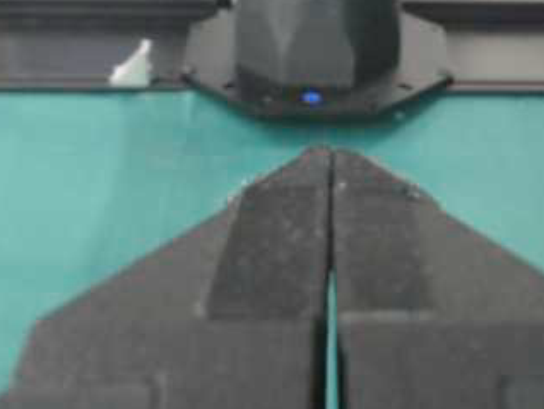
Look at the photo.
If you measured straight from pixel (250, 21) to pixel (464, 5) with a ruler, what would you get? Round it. About 24 centimetres.
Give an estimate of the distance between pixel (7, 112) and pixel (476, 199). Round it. 34 centimetres or so.
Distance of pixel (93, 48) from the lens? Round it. About 89 centimetres.
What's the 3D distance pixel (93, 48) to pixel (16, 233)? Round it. They're about 26 centimetres apart.
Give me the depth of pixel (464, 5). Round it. Somewhere near 92 centimetres.
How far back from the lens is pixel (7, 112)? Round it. It's 80 centimetres away.
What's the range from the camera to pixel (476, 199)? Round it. Somewhere near 70 centimetres.
